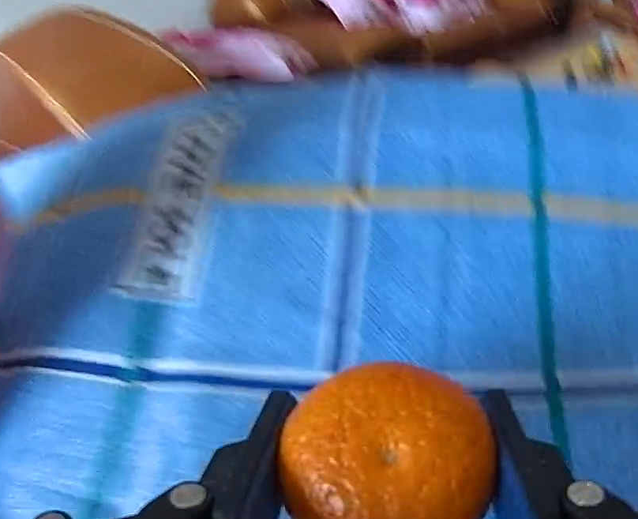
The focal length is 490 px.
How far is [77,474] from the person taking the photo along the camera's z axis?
0.15 meters

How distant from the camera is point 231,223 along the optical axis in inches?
8.00

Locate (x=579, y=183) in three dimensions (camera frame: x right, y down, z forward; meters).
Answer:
(0.114, -0.035, 0.190)

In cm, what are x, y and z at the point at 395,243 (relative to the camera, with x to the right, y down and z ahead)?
(3.1, -0.6, 19.2)

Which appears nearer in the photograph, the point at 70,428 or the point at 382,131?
the point at 70,428

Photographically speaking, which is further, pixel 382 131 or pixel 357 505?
pixel 382 131

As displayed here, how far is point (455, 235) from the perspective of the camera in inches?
7.50

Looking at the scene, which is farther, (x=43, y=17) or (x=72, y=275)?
(x=43, y=17)

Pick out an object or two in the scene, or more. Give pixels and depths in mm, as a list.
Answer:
- blue checked cloth (447, 262): 187 mm

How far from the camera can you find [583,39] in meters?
1.62

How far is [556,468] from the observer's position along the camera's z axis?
0.08 meters

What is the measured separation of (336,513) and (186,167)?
17.5cm

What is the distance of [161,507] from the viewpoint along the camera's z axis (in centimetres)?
7.1

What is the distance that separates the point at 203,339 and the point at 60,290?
0.268ft

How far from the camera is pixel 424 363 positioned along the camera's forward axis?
0.561 feet

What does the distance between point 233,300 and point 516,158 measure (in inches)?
5.32

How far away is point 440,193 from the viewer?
198mm

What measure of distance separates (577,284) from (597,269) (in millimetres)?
12
